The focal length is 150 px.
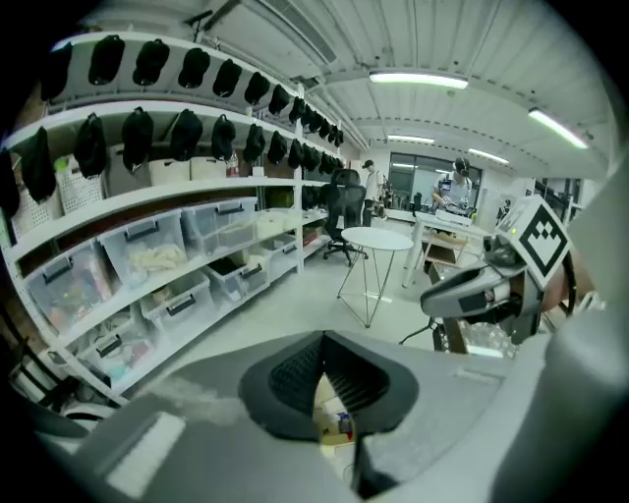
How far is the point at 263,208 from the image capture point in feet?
5.751

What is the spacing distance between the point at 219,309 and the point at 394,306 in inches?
58.52

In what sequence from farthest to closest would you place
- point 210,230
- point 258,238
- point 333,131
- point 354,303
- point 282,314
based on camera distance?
point 333,131, point 354,303, point 282,314, point 258,238, point 210,230

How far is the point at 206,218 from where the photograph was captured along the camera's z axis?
66.3 cm

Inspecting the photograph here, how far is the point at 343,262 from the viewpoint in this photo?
2.043 metres

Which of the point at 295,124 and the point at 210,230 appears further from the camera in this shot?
the point at 295,124

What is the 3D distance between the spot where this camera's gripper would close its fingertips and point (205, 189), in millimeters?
961

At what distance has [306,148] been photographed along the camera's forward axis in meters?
1.252

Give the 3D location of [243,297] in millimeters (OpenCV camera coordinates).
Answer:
(-575, 292, 1029)

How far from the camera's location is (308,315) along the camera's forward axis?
1202mm

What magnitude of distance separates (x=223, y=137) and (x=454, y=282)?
1091 mm

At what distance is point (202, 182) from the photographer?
63.7 centimetres

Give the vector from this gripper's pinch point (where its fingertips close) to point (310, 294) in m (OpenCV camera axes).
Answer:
(-0.102, 0.302, 1.338)

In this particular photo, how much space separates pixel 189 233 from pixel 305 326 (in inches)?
41.54

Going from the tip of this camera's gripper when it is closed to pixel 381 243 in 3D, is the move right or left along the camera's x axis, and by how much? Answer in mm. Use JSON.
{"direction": "right", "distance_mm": 372}

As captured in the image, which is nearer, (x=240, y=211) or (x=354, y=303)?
(x=240, y=211)

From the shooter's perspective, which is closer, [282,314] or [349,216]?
[282,314]

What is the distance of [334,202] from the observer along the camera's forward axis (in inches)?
66.36

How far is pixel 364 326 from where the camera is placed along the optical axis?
1.103 m

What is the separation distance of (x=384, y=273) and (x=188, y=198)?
223.8 centimetres

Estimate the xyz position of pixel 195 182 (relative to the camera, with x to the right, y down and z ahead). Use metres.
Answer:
(-0.660, -0.406, 0.599)

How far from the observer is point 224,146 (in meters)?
0.628

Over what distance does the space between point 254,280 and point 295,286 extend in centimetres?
54.1

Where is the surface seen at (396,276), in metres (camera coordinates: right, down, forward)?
(0.973, 0.228, 1.751)

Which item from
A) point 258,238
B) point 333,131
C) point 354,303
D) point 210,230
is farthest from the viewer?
point 333,131

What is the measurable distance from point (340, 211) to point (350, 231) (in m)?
0.738

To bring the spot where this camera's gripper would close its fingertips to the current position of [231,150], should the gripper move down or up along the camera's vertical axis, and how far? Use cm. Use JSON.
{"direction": "up", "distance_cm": 68.9}
